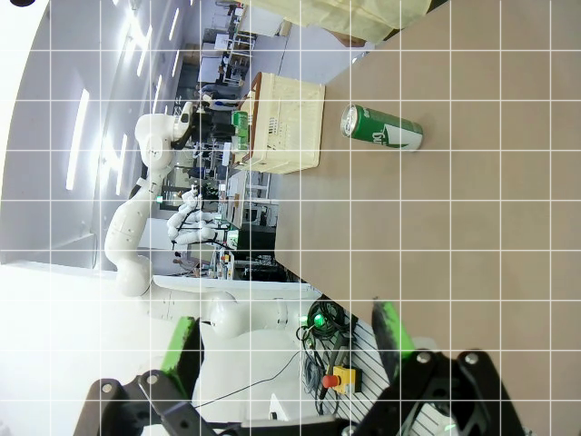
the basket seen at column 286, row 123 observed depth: 0.89 m
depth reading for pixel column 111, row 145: 4.11 m
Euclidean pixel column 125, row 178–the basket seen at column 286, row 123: 5.08 m
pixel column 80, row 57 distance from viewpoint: 2.46 m
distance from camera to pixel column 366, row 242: 0.66 m
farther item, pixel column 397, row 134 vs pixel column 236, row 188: pixel column 236, row 188
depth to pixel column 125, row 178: 5.07 m
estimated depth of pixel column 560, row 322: 0.25 m
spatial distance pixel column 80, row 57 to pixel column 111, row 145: 1.80 m
